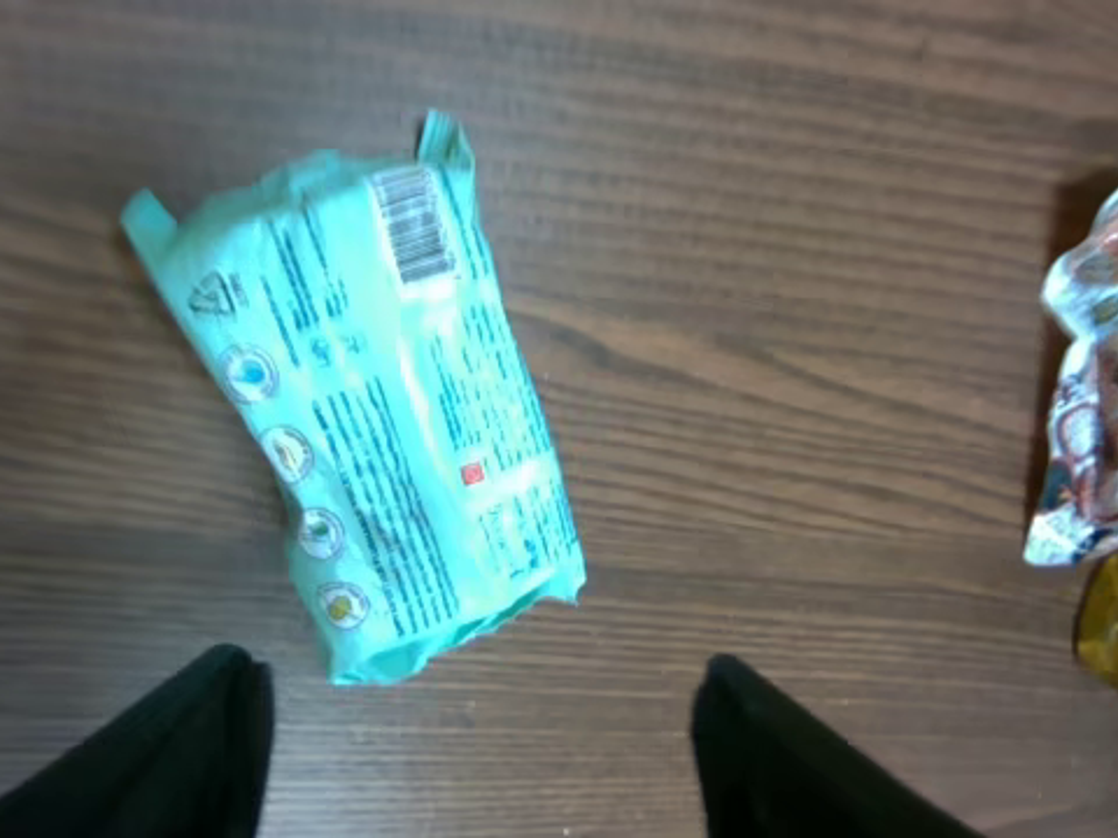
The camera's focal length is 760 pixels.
Q1. Tell me the distance between the camera and the barcode label @ (406, 189). (Unit: centimetres) Number only.
A1. 17.0

Q2. What length does the barcode label @ (406, 189) have, in centimetres? Number only.
A2. 2.5

Q3. Looking at the barcode label @ (406, 189), how wide is it, in centimetres? Number only.
A3. 1.3

Q4. depth of the teal packet @ (322, 275)
(Unit: centimetres) Number only.
A4. 16.5

